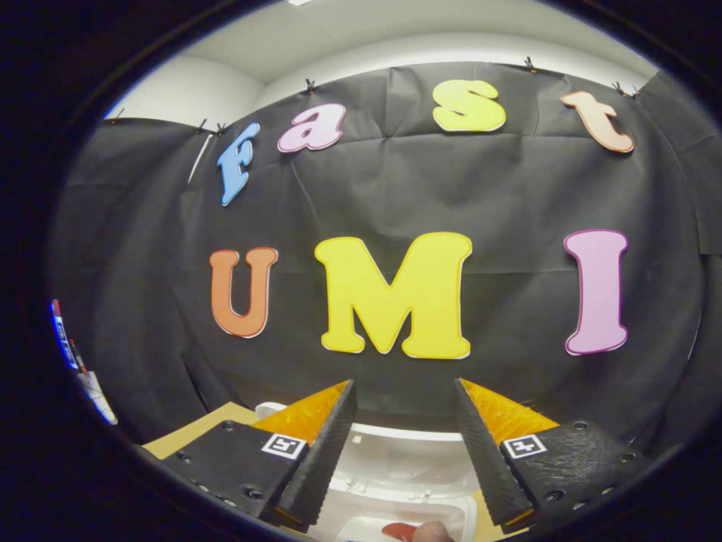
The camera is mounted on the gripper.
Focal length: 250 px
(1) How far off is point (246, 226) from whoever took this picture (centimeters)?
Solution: 68.9cm
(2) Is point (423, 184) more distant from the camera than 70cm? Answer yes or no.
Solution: no
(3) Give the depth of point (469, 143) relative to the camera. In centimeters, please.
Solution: 44.9cm
